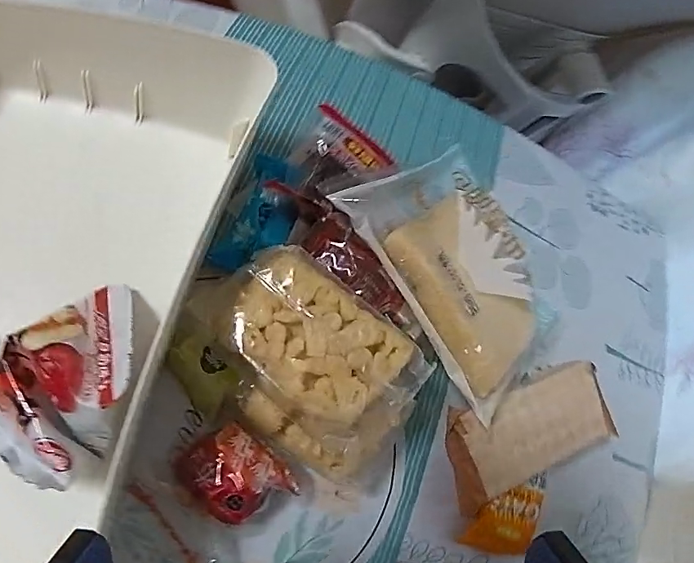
Question: how far away is the point at (206, 24) from the camera in this shot
Report lengths in m. No need to be exact.
Answer: About 0.35 m from the camera.

Question: Which one's nearer, the point at (273, 259) or the red-and-white packet @ (64, 373)?
Answer: Looks like the red-and-white packet @ (64, 373).

